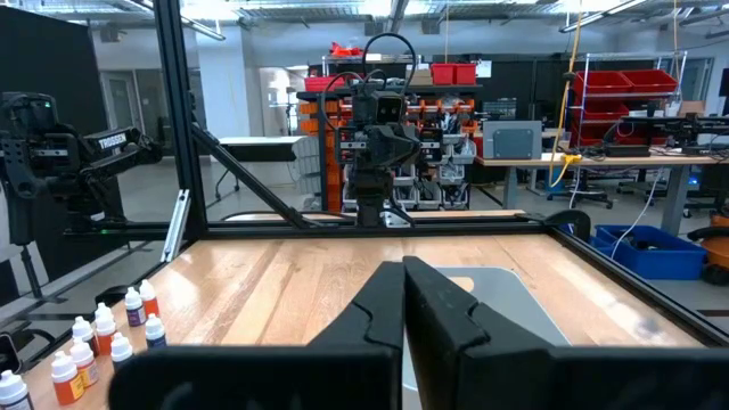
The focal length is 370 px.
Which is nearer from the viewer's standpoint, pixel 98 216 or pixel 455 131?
pixel 98 216

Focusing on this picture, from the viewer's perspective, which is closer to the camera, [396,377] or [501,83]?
[396,377]

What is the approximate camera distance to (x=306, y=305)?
1.635 ft

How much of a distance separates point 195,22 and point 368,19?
88.20 inches

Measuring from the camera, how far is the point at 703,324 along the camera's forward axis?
0.409 metres

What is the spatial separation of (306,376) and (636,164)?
2.757 m

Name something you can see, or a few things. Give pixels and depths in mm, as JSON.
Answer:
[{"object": "tray", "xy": [518, 301], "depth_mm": 361}]

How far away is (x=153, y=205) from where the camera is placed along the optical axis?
11.606ft

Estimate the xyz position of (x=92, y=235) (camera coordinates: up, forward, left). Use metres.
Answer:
(-0.057, 0.761, 0.570)

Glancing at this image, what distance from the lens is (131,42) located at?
178.66 inches

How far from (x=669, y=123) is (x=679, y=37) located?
2199 mm

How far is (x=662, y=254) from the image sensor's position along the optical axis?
2224 millimetres

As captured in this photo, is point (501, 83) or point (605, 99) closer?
point (605, 99)

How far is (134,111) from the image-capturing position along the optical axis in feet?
15.461

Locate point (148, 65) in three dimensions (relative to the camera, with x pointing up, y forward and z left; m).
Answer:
(1.796, 4.605, 2.744)

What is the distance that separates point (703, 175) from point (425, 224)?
372.7 cm

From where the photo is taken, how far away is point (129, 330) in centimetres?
44.7

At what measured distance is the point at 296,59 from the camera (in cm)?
489.5
